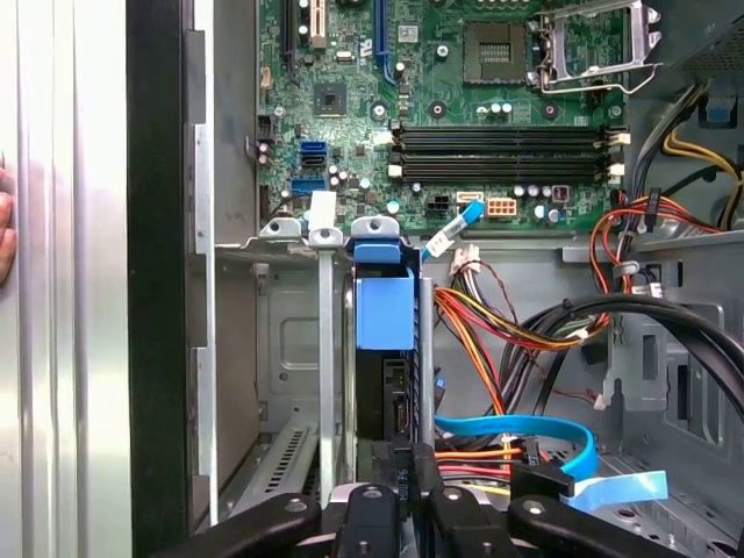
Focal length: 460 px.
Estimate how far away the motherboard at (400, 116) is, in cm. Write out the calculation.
Actual span: about 24.6 cm
Edge pixels: (258, 116), (623, 116)
Span in pixels = 623 - 258 = 365 px
Distance from the camera = focal length * actual span / span in pixels = 460 * 24.6 / 365 = 31.0 cm
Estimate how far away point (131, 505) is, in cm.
15.3
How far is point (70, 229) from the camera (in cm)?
32.6
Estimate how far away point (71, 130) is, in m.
0.324
